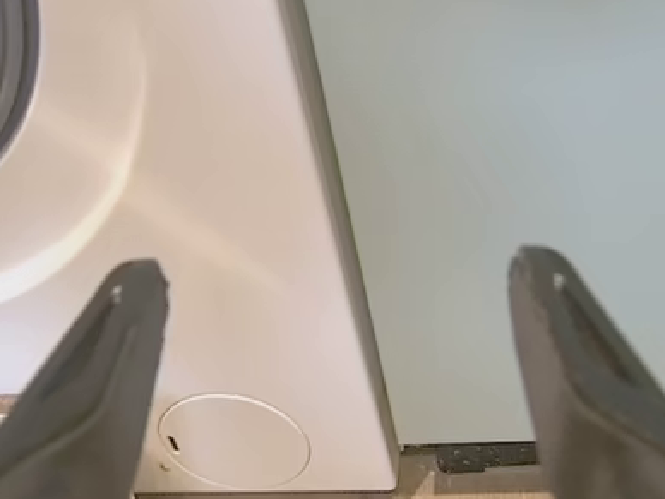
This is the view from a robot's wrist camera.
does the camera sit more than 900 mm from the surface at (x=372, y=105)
Nope

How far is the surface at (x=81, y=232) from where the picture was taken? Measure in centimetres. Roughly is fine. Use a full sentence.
The surface at (x=81, y=232) lies at roughly 51 cm from the camera.

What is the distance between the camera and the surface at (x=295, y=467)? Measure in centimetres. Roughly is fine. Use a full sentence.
The surface at (x=295, y=467) lies at roughly 62 cm from the camera.

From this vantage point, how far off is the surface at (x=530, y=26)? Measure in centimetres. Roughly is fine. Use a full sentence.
Looking through the camera, the surface at (x=530, y=26) is about 39 cm away.

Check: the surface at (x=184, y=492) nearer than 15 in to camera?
Nope

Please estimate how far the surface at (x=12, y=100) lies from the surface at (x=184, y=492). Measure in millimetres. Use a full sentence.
The straight-line distance between the surface at (x=12, y=100) and the surface at (x=184, y=492) is 367 mm.

